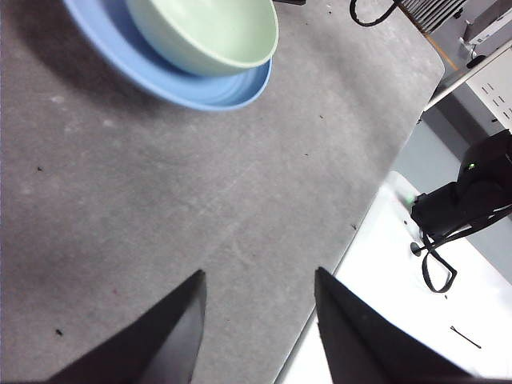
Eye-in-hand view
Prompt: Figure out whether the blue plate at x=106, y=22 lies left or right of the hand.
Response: left

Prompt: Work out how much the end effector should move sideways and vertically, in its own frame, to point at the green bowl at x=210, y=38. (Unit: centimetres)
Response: left 5.5; up 8.9

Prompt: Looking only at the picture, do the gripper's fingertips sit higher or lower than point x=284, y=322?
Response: higher

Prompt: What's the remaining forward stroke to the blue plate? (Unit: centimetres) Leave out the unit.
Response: 24.3

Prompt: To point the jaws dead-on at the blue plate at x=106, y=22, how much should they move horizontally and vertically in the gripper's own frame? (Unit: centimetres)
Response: left 13.6; up 9.9

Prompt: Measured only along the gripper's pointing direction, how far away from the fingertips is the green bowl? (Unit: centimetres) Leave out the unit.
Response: 31.2

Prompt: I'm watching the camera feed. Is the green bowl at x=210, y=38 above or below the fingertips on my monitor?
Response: above

